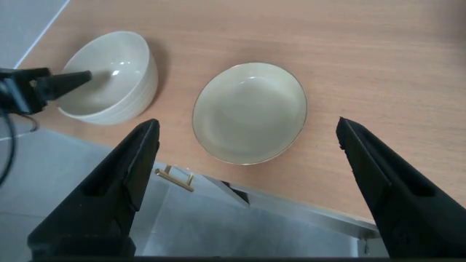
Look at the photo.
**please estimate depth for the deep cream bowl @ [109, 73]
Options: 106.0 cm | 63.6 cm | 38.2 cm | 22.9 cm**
38.2 cm

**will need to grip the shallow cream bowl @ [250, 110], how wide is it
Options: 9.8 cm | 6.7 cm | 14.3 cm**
14.3 cm

